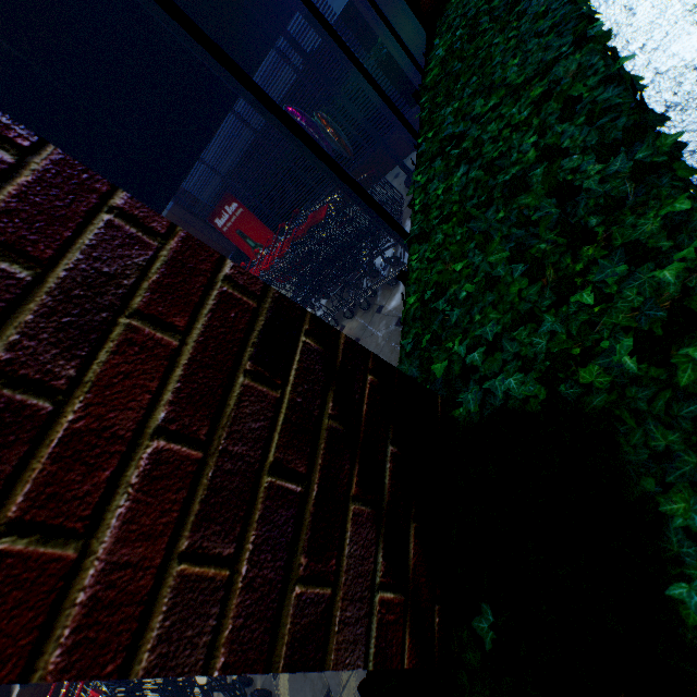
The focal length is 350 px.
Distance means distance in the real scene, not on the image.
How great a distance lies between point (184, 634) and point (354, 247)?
3.33m

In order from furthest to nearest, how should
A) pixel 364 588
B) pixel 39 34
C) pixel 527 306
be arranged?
pixel 39 34 > pixel 527 306 > pixel 364 588

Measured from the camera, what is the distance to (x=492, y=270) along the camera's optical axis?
4.32 ft

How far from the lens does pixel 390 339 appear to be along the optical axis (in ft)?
11.2

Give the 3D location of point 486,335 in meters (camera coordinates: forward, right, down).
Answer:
(1.19, 0.47, -0.04)

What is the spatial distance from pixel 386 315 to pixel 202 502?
3198 millimetres

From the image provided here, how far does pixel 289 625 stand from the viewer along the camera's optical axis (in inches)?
24.5

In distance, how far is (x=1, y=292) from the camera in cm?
49

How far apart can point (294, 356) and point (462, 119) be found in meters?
2.01

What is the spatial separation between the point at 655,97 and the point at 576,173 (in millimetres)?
2140

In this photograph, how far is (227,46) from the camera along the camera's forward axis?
6.10ft

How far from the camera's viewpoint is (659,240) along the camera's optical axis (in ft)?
3.04

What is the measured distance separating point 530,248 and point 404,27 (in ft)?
13.1

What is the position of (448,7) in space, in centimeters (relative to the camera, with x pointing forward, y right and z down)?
(328, 94, -321)

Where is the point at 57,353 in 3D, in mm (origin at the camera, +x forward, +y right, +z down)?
(515, -431, 7)

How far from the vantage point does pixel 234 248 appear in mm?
7090

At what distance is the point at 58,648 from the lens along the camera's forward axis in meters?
0.43

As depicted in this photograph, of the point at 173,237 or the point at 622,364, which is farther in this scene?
the point at 622,364

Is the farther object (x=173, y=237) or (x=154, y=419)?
(x=173, y=237)

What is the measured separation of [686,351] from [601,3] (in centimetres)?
459

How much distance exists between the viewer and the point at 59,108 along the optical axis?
1176mm

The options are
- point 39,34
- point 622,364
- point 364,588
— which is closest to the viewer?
point 364,588
